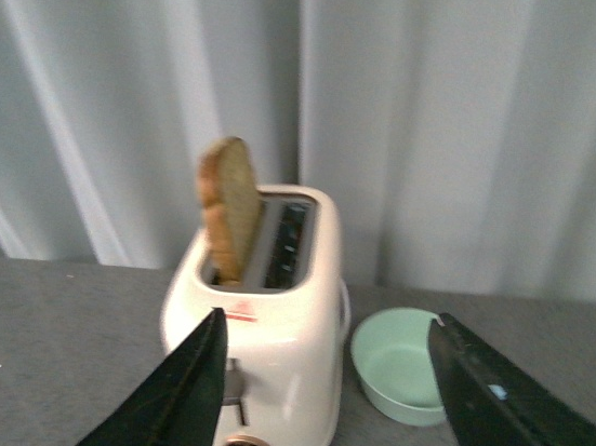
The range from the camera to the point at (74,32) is 17.0 inches.
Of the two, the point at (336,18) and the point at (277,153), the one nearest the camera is the point at (336,18).
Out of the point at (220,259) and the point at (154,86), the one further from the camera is the point at (154,86).
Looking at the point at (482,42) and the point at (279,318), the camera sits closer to the point at (279,318).
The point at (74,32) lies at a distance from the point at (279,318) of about 14.2 inches.
